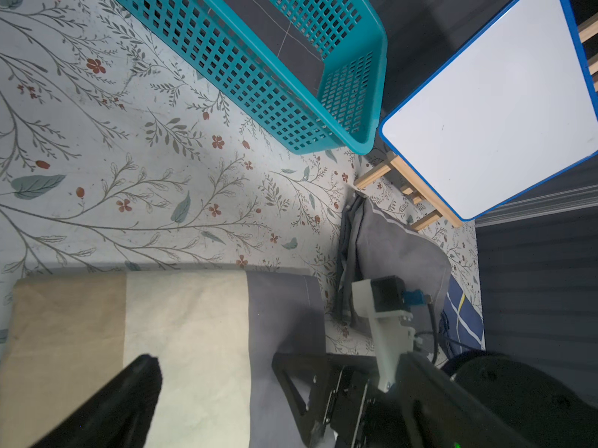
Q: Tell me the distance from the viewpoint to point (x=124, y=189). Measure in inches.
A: 8.5 inches.
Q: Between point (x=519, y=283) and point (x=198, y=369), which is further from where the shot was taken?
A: Point (x=519, y=283).
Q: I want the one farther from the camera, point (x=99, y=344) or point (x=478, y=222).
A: Point (x=478, y=222).
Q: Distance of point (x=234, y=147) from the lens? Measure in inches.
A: 11.9 inches.
